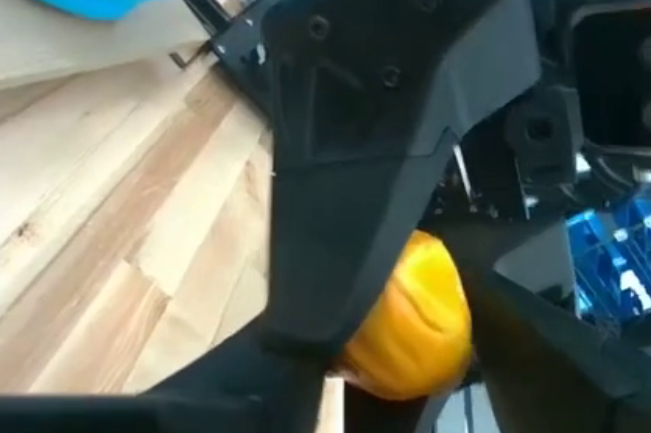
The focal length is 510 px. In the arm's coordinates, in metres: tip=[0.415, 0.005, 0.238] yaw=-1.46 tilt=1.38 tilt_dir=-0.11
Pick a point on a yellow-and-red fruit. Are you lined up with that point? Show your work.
Yellow-and-red fruit: pixel (405, 309)
Where the gripper would land, going straight down: below the image
Gap right in the image ≈ -0.011 m
Gap up in the image ≈ -0.016 m (as if seen from straight overhead; perspective puts the point's pixel above the landing spot)
Image right, in the arm's axes = (cos(yaw), sin(yaw)) = (cos(-1.46), sin(-1.46)) = (0.111, -0.994)
Image up, in the arm's axes = (-sin(yaw), cos(yaw)) = (0.994, 0.111)
Move = gap right · image right + gap up · image up = -0.011 · (0.111, -0.994) + (-0.016) · (0.994, 0.111) = (-0.017, 0.009) m
Target = tip + move = (0.415, 0.005) + (-0.017, 0.009) = (0.398, 0.014) m
Distance to move = √((-0.017)² + 0.009²) = 0.019 m
Lined up (within 0.02 m)? 0.019 < 0.02, so yes
